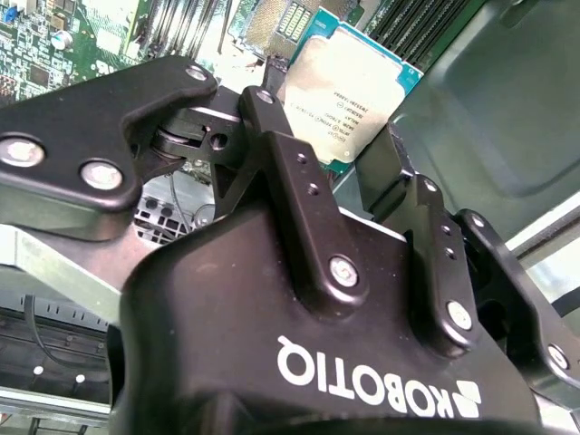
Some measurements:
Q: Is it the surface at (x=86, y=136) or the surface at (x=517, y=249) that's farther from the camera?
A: The surface at (x=517, y=249)
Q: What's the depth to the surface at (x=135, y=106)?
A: Approximately 3.0 inches
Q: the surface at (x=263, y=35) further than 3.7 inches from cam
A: Yes
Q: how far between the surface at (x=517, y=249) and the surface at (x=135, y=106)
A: Approximately 5.3 inches
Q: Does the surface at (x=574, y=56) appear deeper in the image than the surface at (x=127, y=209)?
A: Yes
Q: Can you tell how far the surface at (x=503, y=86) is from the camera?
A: Approximately 7.0 inches
